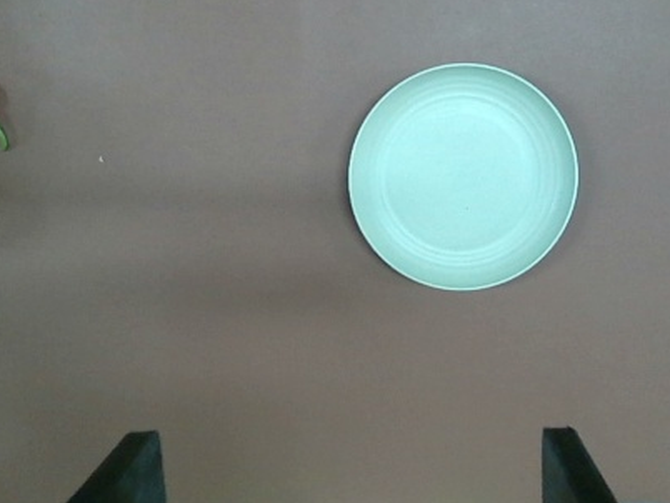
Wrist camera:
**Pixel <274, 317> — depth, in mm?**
Roughly 700 millimeters from the viewpoint.

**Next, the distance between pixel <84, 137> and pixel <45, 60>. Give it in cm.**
It's about 8.4 centimeters.

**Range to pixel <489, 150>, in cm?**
About 62.8 centimeters.

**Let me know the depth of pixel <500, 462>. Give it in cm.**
The camera is 71.3 centimeters from pixel <500, 462>.

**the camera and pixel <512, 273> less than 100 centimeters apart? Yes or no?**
yes

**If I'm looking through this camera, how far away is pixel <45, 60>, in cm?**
66.2 centimeters.

